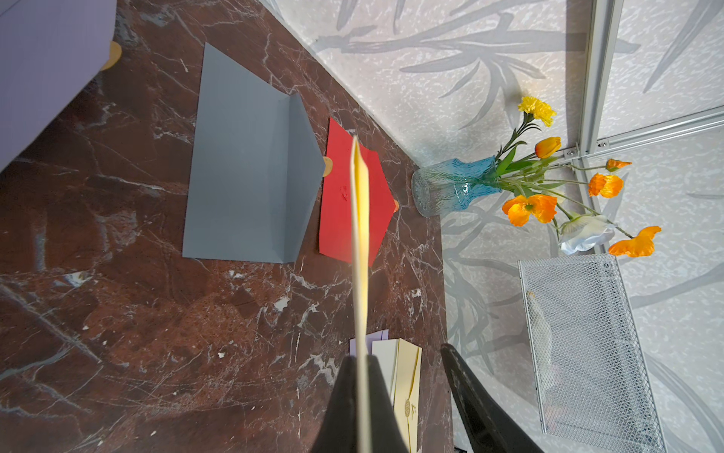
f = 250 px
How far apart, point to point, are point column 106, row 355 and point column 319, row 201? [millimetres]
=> approximately 265 mm
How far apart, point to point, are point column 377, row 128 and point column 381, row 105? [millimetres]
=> approximately 56 mm
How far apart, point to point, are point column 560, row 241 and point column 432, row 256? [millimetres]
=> approximately 293 mm
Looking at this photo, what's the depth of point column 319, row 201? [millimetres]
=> approximately 385 mm
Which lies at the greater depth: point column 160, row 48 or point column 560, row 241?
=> point column 560, row 241
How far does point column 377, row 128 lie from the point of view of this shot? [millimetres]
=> approximately 560 mm
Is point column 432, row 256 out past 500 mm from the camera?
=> yep
